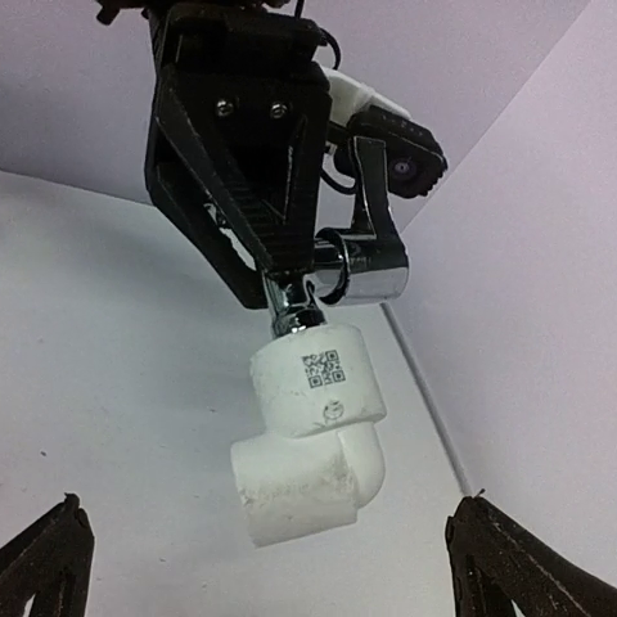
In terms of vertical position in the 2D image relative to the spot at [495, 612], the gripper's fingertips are further up.
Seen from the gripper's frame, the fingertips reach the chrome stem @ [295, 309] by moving 0.6 cm to the right, 2.6 cm up and 6.3 cm forward.
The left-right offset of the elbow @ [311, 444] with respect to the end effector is 0.9 cm to the right.
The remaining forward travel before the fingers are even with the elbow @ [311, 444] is 2.7 cm.
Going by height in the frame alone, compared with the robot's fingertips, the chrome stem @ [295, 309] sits higher.
